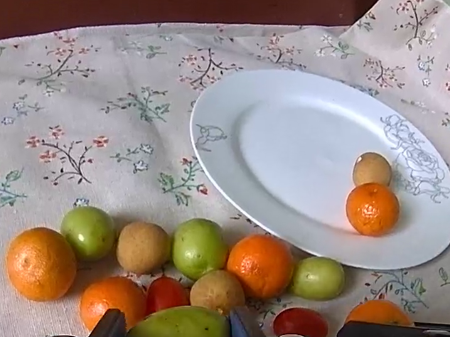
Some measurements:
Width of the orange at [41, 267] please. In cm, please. about 3.4 cm
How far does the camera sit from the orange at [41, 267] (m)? about 0.204 m
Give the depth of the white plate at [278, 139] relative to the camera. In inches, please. about 13.1 in
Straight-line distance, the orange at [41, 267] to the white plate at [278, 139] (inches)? about 7.9 in
